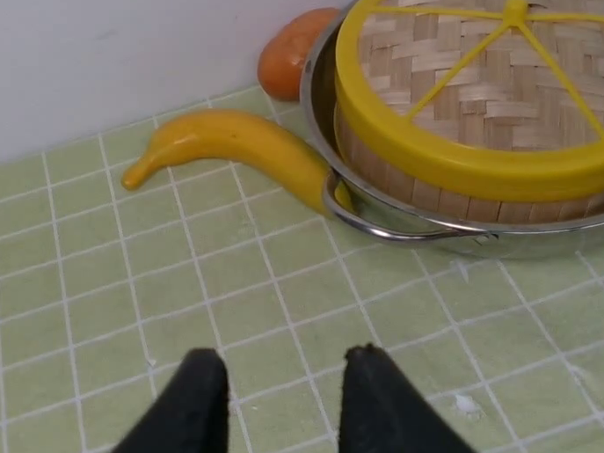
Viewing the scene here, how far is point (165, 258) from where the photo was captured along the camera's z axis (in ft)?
1.824

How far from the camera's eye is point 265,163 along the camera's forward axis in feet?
1.894

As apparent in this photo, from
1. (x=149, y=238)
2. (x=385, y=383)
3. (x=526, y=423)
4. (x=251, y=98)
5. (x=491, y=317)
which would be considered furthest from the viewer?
(x=251, y=98)

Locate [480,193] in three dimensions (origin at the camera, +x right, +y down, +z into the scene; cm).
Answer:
(10.5, -1.9, 47.3)

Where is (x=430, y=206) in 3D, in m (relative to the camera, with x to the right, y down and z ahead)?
(0.078, -0.012, 0.487)

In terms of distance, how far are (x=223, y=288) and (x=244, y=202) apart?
78mm

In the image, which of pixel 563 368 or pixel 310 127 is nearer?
pixel 563 368

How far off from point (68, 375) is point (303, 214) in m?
0.194

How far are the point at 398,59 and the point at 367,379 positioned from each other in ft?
1.392

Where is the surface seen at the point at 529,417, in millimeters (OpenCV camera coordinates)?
(127, 107, 455)

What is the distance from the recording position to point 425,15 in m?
0.526

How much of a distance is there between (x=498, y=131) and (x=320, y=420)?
0.649 ft

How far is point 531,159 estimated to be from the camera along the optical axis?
461 millimetres

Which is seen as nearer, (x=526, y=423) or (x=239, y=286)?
(x=526, y=423)

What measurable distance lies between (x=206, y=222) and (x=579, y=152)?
257 mm

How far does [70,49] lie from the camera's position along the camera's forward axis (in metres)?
0.586

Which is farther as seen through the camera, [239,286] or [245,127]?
[245,127]

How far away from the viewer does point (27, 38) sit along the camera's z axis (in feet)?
1.864

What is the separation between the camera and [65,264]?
22.15 inches

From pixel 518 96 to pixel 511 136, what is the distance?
29 millimetres

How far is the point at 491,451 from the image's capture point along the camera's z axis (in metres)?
0.444

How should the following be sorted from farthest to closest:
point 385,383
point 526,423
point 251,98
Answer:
point 251,98
point 526,423
point 385,383

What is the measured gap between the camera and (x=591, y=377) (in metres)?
0.466
